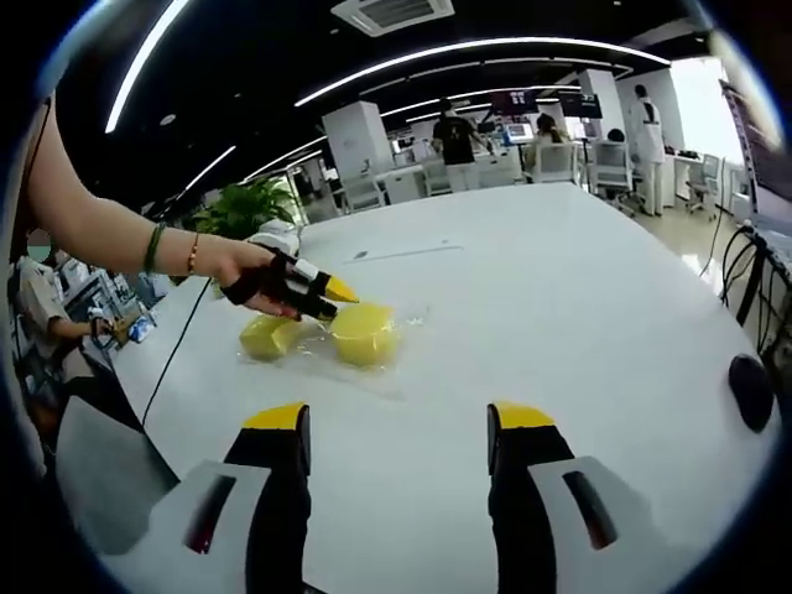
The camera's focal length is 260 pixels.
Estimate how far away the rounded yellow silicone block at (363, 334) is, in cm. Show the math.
Actual size ≈ 7.3 cm
Opposite edges: (335, 341), (394, 327)
Size in pixels = √((394 - 335)² + (341 - 327)²) = 61 px
Depth = focal length · actual size / size in pixels = 260 · 7.3 / 61 = 31.1 cm
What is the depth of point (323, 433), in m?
0.223
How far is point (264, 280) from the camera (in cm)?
32.1
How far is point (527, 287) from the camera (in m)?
0.336
